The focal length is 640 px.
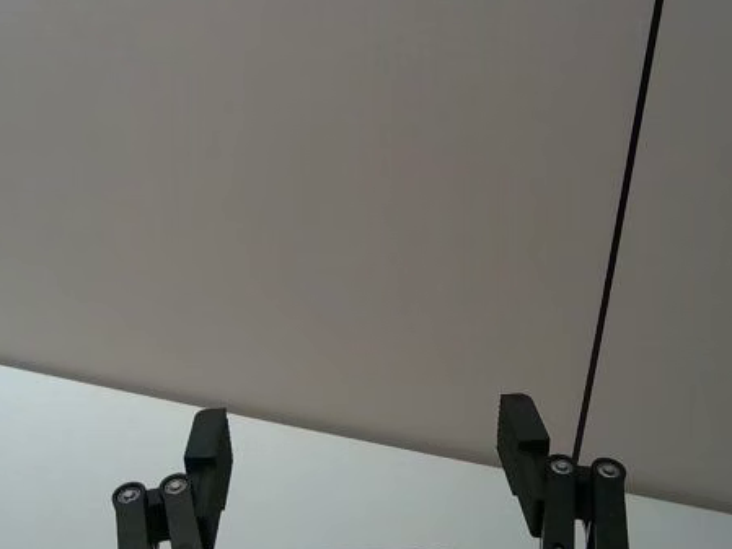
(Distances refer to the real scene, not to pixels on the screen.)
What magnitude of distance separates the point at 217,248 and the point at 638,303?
27.8 cm

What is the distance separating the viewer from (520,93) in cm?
35.7

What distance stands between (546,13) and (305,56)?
5.53 inches

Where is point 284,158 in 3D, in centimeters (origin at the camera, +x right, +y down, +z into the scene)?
(-5.3, -7.6, 41.5)

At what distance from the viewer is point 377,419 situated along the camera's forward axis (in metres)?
0.468

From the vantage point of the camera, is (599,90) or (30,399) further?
(30,399)

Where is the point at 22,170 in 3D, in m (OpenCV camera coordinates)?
(-0.268, -0.082, 0.487)

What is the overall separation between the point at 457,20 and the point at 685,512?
0.333 m

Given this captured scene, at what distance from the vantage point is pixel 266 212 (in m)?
0.434

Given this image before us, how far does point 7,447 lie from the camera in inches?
17.30

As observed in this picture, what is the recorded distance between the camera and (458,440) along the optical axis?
1.483ft

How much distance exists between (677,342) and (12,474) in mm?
429

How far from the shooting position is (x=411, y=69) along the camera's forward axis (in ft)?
1.212

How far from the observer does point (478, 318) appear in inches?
16.33

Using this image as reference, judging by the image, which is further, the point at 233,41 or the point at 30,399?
the point at 30,399

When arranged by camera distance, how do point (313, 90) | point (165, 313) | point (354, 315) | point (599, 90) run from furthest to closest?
point (165, 313) > point (354, 315) > point (313, 90) > point (599, 90)

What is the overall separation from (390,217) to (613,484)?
0.926 ft

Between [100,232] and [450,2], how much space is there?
308mm

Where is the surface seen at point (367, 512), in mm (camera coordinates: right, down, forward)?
(1, 151, 411)

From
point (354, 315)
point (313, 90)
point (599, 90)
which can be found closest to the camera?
point (599, 90)

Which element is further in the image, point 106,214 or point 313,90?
point 106,214

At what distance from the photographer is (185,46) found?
406 millimetres

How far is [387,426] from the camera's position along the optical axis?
0.466m
